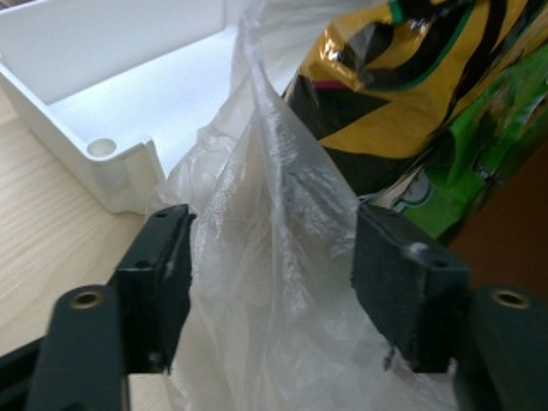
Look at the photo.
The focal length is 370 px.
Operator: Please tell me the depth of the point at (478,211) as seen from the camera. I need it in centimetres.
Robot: Maybe 13.4 cm.
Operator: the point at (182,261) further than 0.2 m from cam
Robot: no
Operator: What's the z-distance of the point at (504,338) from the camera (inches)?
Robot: Estimated at 2.3 in.
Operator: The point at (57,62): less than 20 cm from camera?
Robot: no
